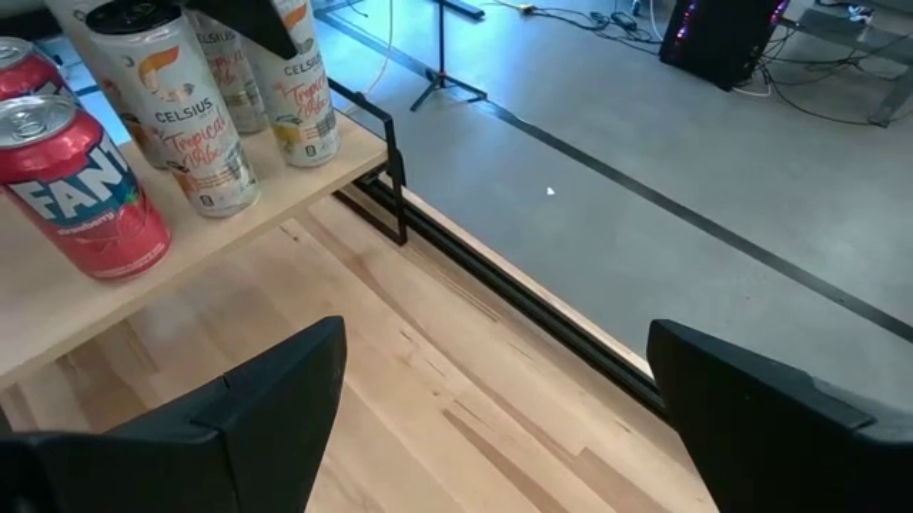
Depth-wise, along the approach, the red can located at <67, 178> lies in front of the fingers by 0.172 metres.
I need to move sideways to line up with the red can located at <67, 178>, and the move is 0.246 metres to the left.
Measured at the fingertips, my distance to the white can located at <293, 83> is 0.338 metres.
